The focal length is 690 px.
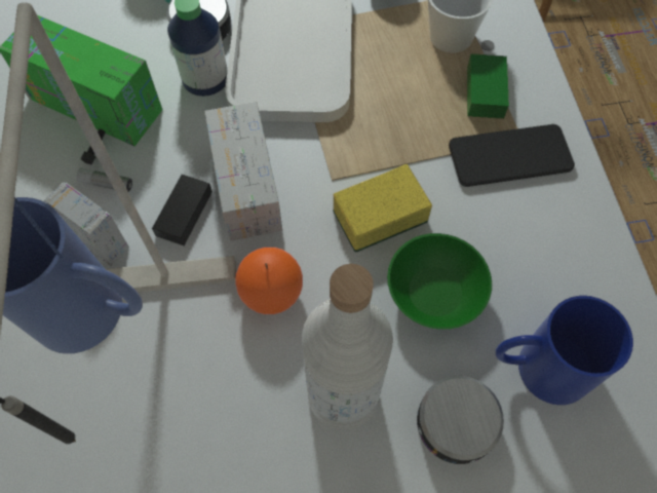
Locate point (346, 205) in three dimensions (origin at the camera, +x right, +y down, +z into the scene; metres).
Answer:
(0.021, -0.047, 0.794)

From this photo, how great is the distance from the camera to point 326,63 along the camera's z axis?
933mm

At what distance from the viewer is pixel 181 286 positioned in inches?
30.96

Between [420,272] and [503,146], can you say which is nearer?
[420,272]

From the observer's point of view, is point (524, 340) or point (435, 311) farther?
point (435, 311)

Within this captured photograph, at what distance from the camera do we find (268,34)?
0.956m

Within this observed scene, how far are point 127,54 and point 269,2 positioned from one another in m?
0.253

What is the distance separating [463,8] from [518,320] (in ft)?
1.466

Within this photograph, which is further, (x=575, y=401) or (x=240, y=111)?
(x=240, y=111)

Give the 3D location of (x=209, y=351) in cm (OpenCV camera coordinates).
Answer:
(-13.1, 11.6, 75.9)

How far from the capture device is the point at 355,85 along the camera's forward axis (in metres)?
0.920

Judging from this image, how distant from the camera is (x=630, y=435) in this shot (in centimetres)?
71.8

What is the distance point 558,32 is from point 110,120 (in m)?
1.630

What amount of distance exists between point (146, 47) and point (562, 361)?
0.682 meters

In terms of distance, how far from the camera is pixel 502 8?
0.984 metres

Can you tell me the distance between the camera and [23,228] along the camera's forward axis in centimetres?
49.3

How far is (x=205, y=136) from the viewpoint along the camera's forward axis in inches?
34.91
